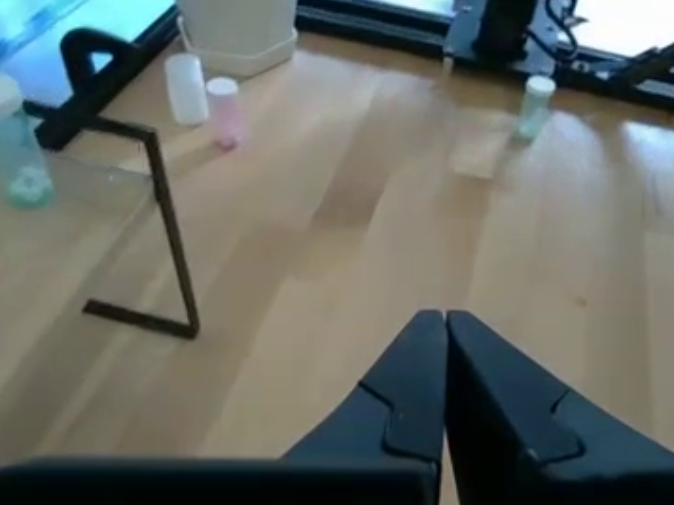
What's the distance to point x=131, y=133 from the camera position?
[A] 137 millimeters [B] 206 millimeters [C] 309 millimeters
[C] 309 millimeters
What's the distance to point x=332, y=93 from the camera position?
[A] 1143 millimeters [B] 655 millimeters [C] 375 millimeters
[B] 655 millimeters
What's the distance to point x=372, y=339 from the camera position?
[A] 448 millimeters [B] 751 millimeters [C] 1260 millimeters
[A] 448 millimeters
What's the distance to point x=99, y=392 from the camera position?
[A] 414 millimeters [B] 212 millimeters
[A] 414 millimeters
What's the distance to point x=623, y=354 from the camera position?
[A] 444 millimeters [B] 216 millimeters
[A] 444 millimeters
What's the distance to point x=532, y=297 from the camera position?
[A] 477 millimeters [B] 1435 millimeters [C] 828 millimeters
[A] 477 millimeters
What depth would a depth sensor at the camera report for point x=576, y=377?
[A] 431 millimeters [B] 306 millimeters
[A] 431 millimeters
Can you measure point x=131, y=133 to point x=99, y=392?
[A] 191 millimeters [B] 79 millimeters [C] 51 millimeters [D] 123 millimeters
[A] 191 millimeters
